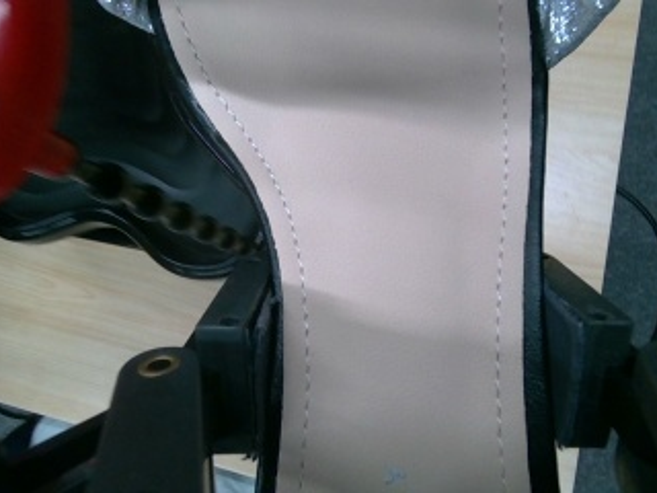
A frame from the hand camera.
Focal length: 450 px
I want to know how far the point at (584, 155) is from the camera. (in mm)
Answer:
Approximately 393 millimetres.
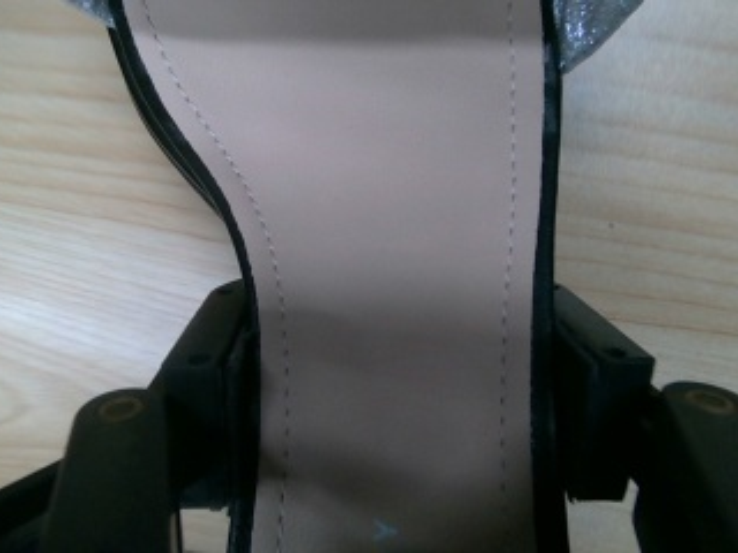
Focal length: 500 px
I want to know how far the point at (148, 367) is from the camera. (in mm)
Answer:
Approximately 128 millimetres.
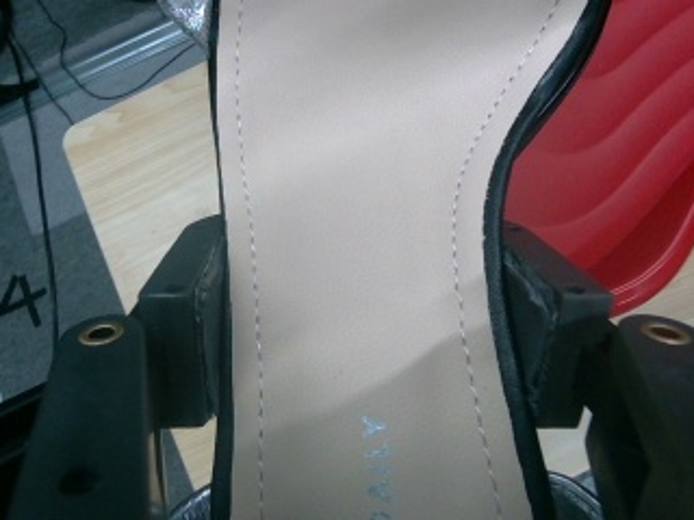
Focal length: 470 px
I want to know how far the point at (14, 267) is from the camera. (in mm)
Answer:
Approximately 1190 millimetres.
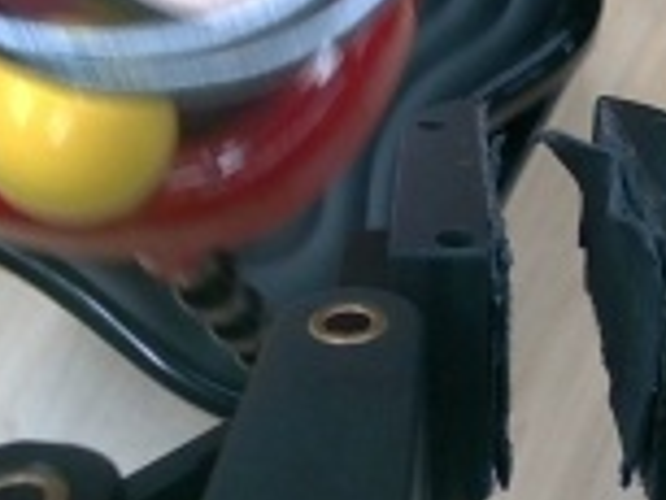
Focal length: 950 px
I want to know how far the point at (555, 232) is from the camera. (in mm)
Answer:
Approximately 490 millimetres.
